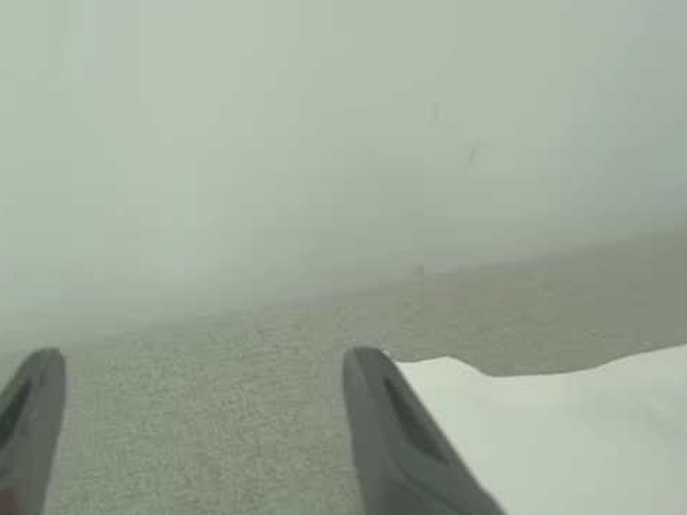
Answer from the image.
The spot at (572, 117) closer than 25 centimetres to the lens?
No.
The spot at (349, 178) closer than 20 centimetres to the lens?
No.
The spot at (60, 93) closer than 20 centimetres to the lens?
No.
